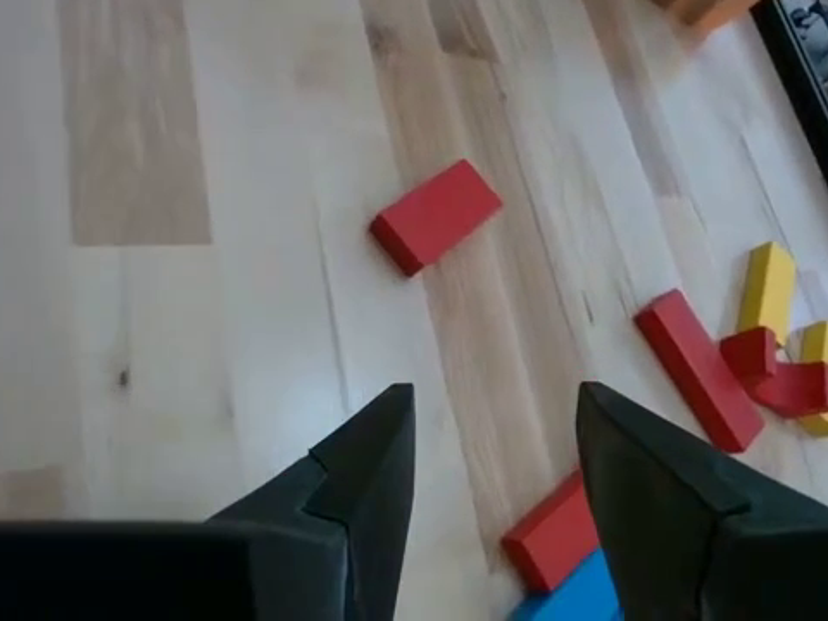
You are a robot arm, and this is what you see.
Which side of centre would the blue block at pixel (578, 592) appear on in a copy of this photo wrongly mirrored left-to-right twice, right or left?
right
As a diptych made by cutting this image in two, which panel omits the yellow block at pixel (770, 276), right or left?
left
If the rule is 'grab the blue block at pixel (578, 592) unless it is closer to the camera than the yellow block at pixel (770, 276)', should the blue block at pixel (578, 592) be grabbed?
no
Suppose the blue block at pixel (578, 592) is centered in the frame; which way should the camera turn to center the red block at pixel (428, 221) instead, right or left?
left
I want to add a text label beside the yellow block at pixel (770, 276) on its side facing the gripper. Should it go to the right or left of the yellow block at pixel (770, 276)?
left
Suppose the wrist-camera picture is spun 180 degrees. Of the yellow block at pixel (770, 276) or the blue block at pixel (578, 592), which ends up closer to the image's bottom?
the yellow block
